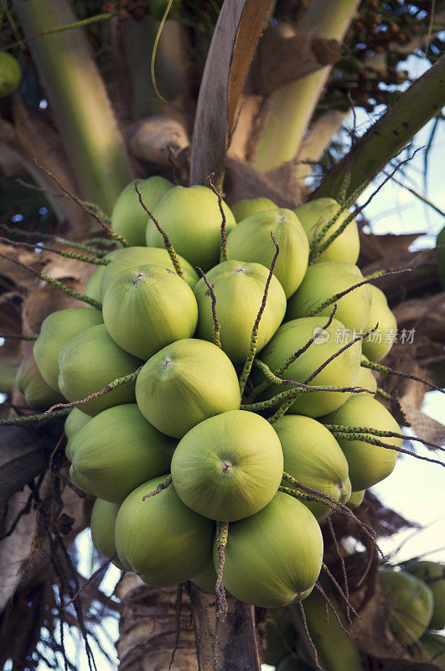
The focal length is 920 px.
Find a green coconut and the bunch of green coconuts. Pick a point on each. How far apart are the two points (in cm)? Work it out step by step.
Green coconut: pixel (273, 554), depth ≈ 137.2 cm
Bunch of green coconuts: pixel (216, 394), depth ≈ 142.7 cm
Difference in the image plane ≈ 25.1 cm
Depth difference = 142.7 − 137.2 = 5.5 cm
Straight-line distance = √(difference in the image plane² + depth difference²) = √(25.1² + 5.5²) = 25.7 cm
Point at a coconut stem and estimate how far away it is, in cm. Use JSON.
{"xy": [256, 323], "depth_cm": 145.2}
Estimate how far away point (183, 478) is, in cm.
137.7
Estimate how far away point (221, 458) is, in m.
1.35
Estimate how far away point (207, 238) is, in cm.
173.9
